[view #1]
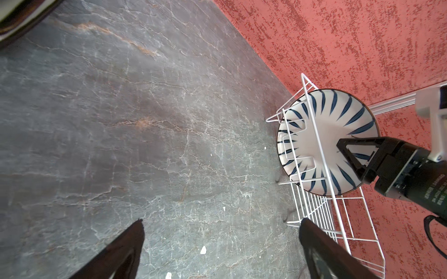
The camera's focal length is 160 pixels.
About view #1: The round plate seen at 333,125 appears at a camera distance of 30.9 cm.
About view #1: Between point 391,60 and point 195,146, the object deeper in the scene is point 391,60.
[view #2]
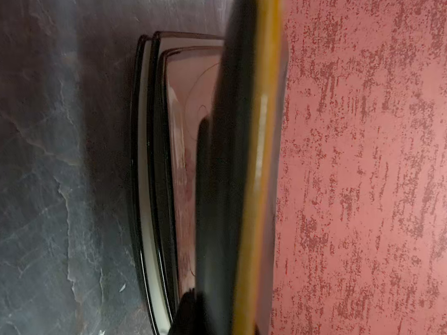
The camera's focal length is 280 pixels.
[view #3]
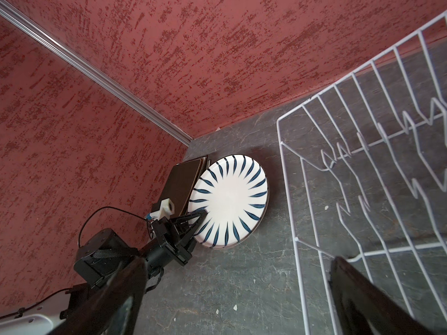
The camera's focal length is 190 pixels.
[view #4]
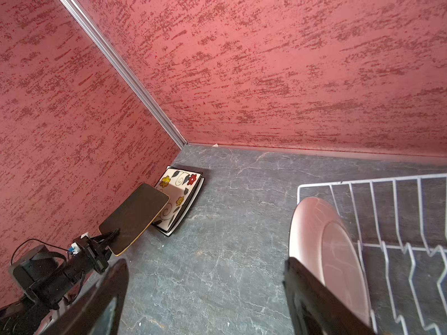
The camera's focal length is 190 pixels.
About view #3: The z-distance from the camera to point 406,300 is 20.2 cm.
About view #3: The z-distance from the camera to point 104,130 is 74.6 cm.
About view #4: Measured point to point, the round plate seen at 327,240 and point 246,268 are 23.6 cm apart.
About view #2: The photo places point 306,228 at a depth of 56.9 cm.
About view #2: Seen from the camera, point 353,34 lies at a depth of 44.6 cm.
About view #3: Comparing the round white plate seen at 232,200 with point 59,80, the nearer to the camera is the round white plate seen at 232,200.
